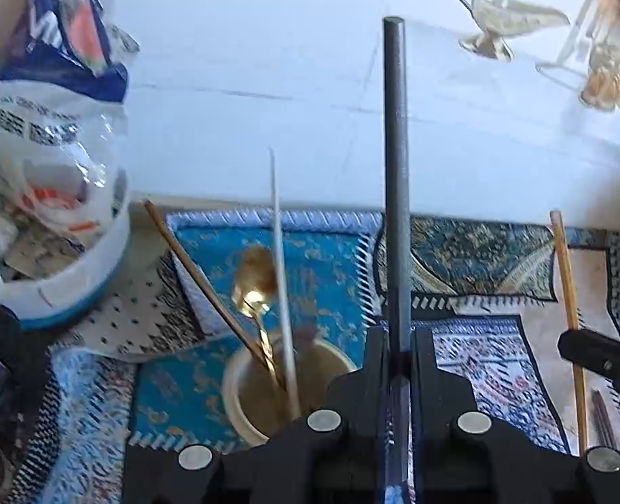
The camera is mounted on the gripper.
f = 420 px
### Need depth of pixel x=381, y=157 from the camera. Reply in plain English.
The range from the camera to pixel x=381, y=157 is 41cm.

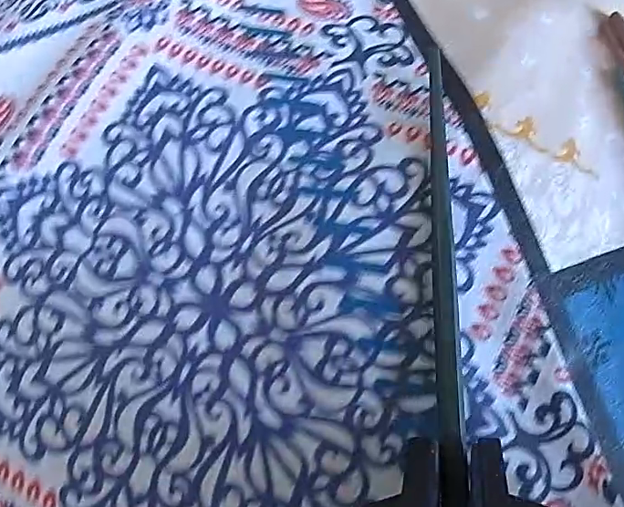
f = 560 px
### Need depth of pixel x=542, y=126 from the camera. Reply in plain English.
The range from the camera to pixel x=542, y=126 is 15cm.

